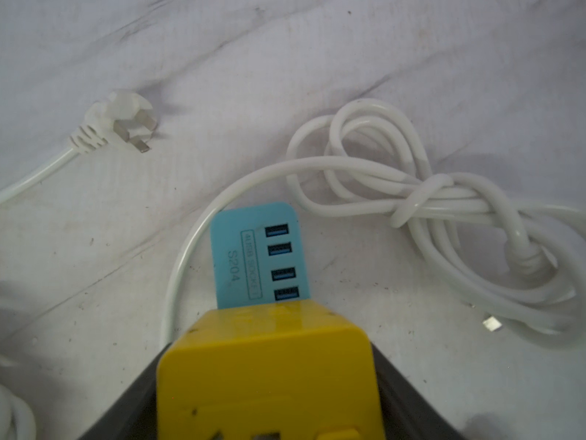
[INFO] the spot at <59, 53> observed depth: 17 centimeters.
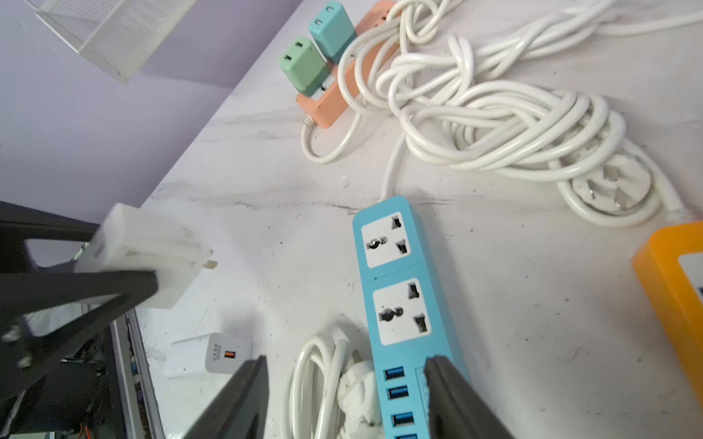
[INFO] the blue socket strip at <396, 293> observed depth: 21 centimeters.
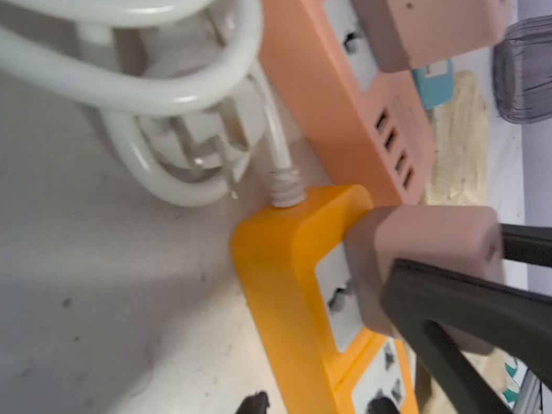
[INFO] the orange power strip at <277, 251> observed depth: 11 centimeters.
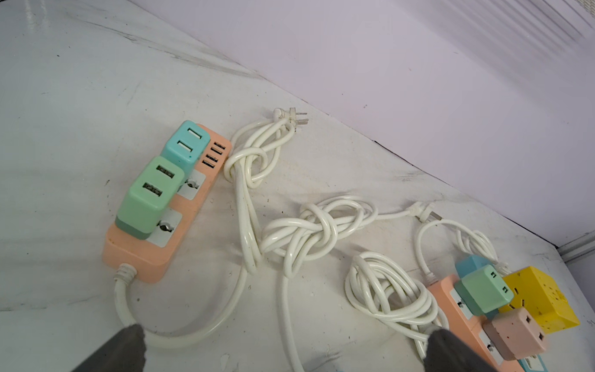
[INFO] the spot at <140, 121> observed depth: 32 centimeters.
